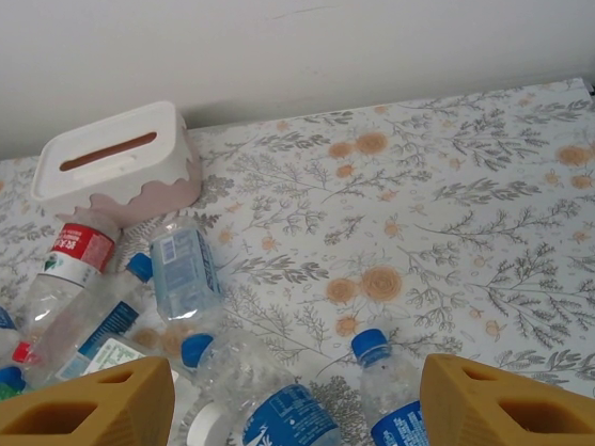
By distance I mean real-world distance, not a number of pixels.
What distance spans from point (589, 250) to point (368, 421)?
26.2 centimetres

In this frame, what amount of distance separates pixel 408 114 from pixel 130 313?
16.44 inches

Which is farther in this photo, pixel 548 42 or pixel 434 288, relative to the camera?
pixel 548 42

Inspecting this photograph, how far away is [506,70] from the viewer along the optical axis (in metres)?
0.575

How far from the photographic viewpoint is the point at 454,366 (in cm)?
8.4

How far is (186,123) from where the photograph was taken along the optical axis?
2.266 feet

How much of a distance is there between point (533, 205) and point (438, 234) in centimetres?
10.1

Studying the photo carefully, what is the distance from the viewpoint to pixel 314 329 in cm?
40.8

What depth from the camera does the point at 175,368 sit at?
1.240 ft

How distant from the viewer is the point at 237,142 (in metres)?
0.604

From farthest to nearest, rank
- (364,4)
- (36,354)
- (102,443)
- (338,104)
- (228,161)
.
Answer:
(338,104)
(228,161)
(364,4)
(36,354)
(102,443)

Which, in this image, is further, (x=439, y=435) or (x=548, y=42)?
(x=548, y=42)

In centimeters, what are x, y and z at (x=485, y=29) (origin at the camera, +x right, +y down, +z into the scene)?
(23.9, -24.7, 53.3)

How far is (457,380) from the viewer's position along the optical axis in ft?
0.253

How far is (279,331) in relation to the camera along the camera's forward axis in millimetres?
415

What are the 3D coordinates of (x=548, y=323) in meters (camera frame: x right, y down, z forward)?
(0.216, 0.087, 0.360)

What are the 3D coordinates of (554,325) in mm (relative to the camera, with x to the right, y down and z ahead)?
(220, 88, 358)

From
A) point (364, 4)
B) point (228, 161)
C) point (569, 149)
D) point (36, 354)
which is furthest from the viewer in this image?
point (228, 161)

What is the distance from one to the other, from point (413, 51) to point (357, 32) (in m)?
0.082

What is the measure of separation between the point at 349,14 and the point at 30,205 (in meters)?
0.539

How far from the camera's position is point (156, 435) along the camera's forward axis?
8.5 cm

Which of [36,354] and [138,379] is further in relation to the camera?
[36,354]

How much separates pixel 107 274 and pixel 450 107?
0.475 metres
